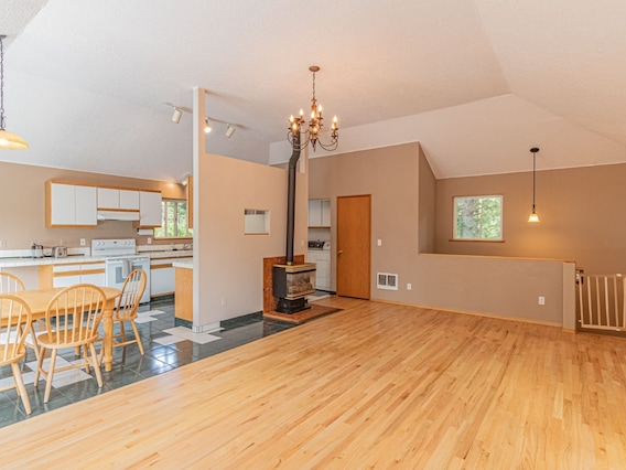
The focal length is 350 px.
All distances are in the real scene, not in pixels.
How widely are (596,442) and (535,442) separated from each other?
41 cm

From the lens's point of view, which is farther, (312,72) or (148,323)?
(148,323)

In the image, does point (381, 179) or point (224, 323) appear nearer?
point (224, 323)

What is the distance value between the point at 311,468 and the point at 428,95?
187 inches

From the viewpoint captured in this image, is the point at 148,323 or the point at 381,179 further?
the point at 381,179

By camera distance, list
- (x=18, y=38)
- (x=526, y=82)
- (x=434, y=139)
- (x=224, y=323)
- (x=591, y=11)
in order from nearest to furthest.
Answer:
1. (x=591, y=11)
2. (x=18, y=38)
3. (x=526, y=82)
4. (x=224, y=323)
5. (x=434, y=139)

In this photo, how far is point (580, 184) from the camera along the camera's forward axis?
624 centimetres

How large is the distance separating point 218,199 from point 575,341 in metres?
5.07

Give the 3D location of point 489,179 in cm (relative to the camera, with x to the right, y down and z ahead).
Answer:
(343, -108, 703)

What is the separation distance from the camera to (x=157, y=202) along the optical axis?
7.04 metres

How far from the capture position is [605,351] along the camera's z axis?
4308 mm

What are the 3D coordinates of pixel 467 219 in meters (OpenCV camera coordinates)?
(3.15, -0.33, 7.37)

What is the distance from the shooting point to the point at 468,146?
251 inches

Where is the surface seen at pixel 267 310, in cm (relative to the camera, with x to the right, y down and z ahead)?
(-77, 126, 586)

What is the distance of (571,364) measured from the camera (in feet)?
12.7

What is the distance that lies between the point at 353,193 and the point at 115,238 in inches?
187

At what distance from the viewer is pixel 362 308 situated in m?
6.37

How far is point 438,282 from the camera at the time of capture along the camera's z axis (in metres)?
6.36

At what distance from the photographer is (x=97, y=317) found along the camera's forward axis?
3.08m

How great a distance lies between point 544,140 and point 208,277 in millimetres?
5705

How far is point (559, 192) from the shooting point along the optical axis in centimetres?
642

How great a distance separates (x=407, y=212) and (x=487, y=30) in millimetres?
3635

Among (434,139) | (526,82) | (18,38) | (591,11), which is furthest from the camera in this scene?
(434,139)
